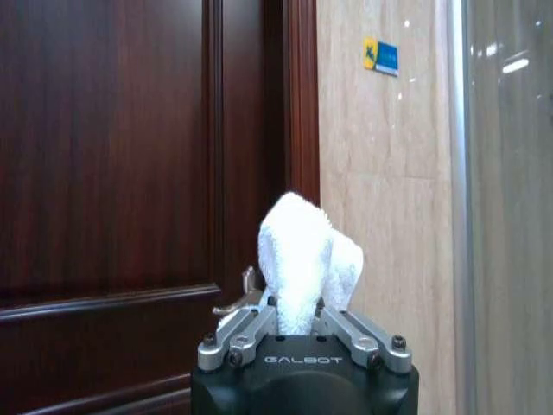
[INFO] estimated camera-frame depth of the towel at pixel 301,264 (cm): 19
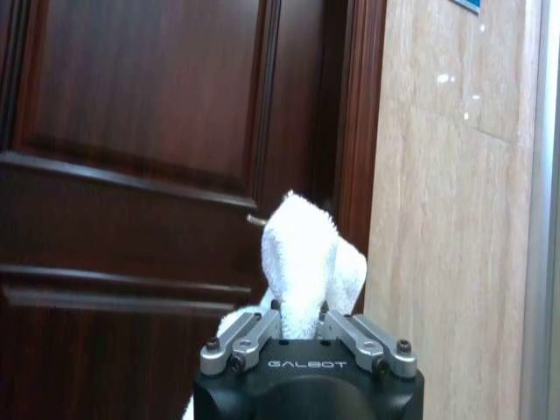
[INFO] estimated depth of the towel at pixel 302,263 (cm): 19
